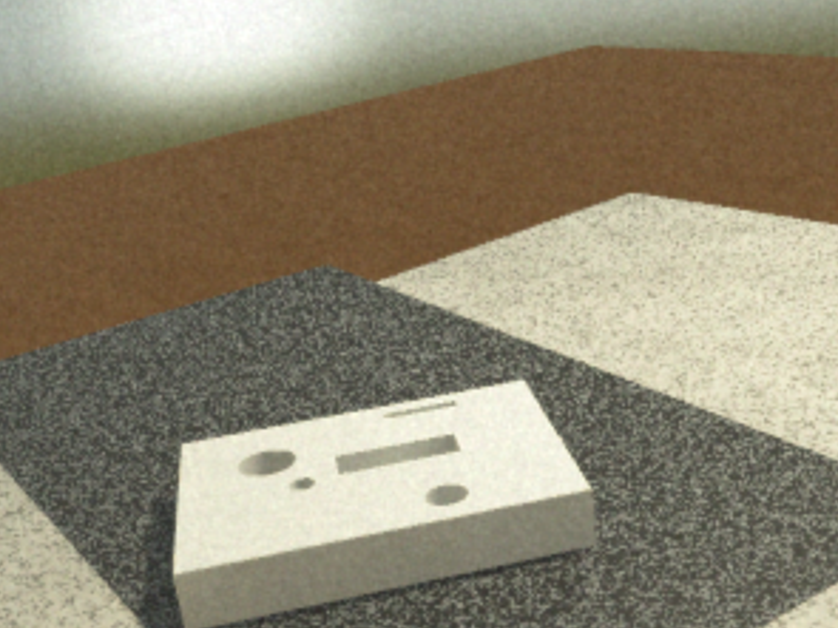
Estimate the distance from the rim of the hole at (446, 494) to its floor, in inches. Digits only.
0.3
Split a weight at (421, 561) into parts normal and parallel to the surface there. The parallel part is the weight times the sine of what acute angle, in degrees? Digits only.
90
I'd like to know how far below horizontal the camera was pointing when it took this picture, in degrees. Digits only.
19
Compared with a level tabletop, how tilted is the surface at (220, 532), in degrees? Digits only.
0
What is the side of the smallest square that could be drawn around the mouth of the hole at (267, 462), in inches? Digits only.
1.0
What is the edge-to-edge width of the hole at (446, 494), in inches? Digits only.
0.7
